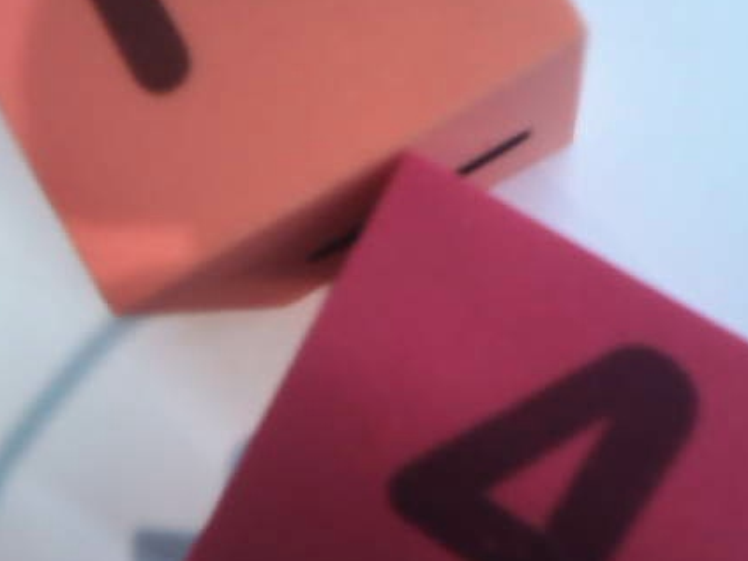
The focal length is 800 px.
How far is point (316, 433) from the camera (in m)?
0.072
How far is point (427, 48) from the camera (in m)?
0.070
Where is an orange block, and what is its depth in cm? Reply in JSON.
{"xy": [212, 89], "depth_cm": 7.3}
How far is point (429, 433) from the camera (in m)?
0.070
